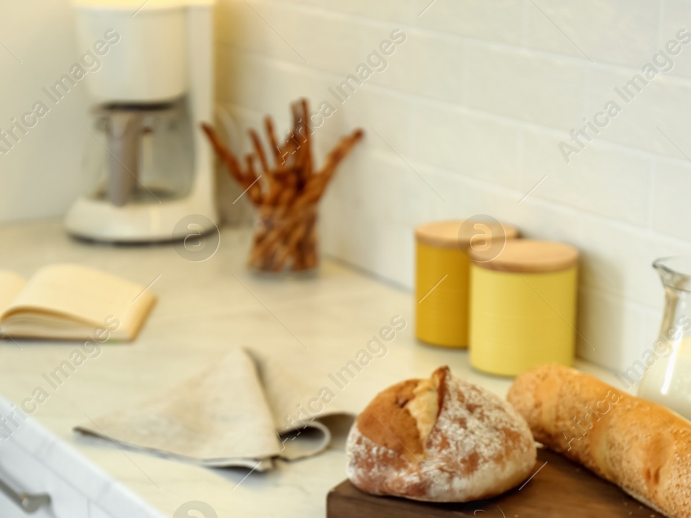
(1) dist the beige cloth at (x=226, y=417) to the open book at (x=20, y=305)? Round it.
Solution: About 0.4 metres
(2) How far into the scene is the open book, counting from the camera? Round it.
Solution: About 1.9 metres
(3) How do the spot at (x=559, y=125) and the spot at (x=162, y=148) compare, which is closer to the camera?
Solution: The spot at (x=559, y=125)
(4) Any idea how far the spot at (x=162, y=148) is from the spot at (x=559, y=125)? Round it.
Solution: About 0.7 metres
(5) What's the z-distance of the beige cloth from the camera? Round it.
Solution: About 1.6 metres
(6) How far does the spot at (x=166, y=504) sit from the spot at (x=198, y=37)? Round it.
Solution: About 1.0 metres
(7) depth check: the spot at (x=198, y=37) beyond the spot at (x=166, y=504)? Yes or no?
Solution: Yes
